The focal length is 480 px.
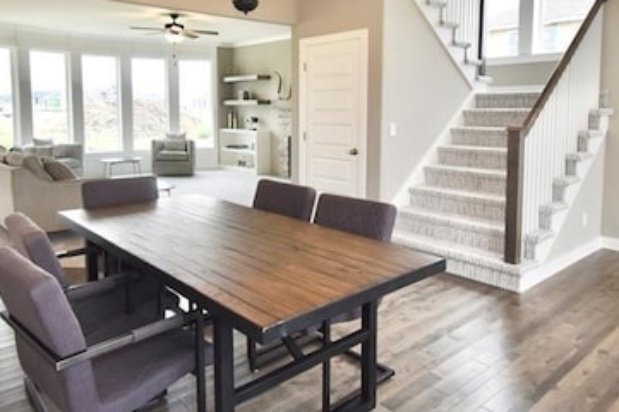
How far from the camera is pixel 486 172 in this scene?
443 cm

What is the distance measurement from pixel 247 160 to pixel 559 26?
20.4 ft

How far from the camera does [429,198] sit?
15.2ft

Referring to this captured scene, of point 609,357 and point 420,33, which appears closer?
point 609,357

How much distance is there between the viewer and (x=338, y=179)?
484 centimetres

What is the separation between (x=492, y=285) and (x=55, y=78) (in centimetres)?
825

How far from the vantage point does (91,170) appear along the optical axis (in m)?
9.16

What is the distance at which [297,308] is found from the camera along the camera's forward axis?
159 cm

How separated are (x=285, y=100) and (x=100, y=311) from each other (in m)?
7.38

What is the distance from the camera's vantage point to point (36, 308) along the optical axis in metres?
1.47

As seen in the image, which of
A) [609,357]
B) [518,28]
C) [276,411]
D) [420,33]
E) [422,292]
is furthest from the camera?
[518,28]

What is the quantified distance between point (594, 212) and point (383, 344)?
293 cm

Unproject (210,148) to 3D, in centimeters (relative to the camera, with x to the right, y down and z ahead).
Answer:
(-221, -132, 1043)

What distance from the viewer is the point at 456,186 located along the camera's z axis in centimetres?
464

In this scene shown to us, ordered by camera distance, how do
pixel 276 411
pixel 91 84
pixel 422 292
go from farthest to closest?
1. pixel 91 84
2. pixel 422 292
3. pixel 276 411

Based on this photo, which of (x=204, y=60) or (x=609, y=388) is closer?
(x=609, y=388)

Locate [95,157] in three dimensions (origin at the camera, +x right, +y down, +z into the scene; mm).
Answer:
(-4208, -995, 9205)

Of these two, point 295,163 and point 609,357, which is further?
point 295,163

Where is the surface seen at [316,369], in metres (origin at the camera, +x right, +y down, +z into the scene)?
(0.03, 0.87, 2.75)

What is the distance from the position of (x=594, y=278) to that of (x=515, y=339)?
1437 mm

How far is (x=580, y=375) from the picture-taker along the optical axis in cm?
269

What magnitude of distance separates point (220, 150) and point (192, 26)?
3.36 m

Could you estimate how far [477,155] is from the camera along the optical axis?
465 cm
